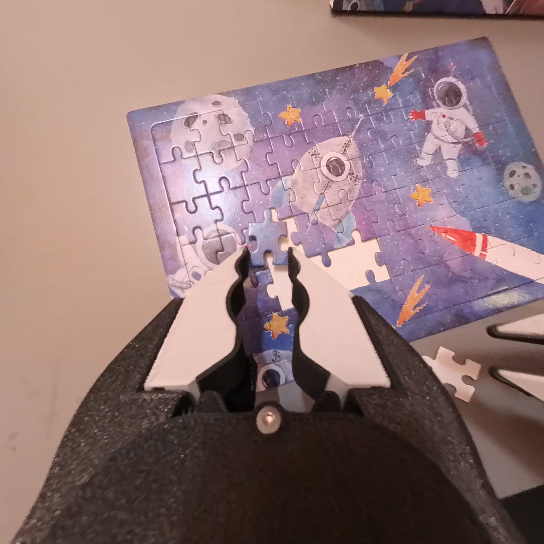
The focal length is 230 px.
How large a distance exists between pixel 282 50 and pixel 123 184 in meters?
0.161

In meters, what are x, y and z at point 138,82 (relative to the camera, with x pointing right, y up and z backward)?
(-0.100, 0.141, -0.170)

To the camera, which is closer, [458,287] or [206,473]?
[206,473]

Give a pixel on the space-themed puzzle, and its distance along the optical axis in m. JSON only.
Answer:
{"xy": [382, 182], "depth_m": 0.172}

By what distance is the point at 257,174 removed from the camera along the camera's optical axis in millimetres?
168

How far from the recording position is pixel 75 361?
147mm

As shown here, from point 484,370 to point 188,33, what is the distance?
33.4 cm

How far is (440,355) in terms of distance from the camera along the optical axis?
0.526 ft

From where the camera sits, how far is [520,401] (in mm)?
160

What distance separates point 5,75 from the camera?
16.5 cm

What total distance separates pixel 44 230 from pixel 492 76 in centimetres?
36.3

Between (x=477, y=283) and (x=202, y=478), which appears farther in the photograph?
(x=477, y=283)

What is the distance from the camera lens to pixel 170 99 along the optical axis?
0.170 metres

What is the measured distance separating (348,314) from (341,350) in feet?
0.057

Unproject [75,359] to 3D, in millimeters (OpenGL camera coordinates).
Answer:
(-127, -56, -147)

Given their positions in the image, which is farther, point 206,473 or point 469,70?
point 469,70

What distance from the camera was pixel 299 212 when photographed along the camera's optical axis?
0.546 feet

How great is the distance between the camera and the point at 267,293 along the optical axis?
159 mm
